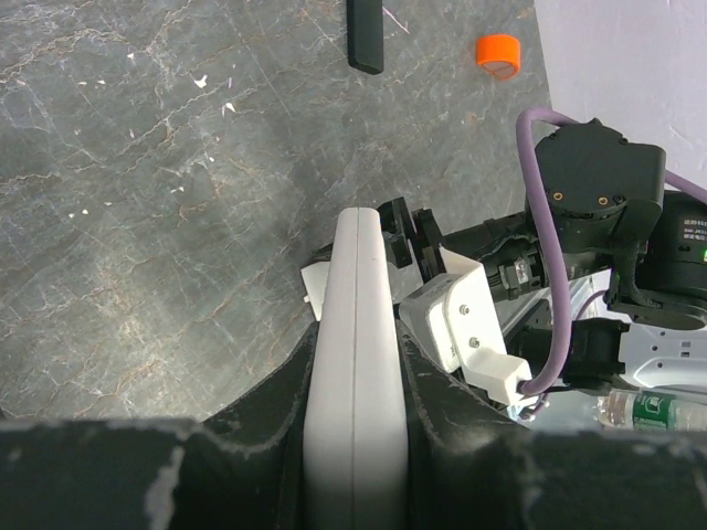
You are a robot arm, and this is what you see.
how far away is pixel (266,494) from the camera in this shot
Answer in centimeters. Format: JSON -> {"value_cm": 5.4}
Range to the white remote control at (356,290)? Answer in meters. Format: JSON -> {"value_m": 0.112}
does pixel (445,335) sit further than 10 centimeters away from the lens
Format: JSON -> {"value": true}
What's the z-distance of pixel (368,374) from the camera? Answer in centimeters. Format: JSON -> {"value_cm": 8.6}
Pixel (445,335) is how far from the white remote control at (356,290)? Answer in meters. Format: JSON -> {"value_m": 0.141}
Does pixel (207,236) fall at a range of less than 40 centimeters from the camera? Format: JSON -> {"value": true}
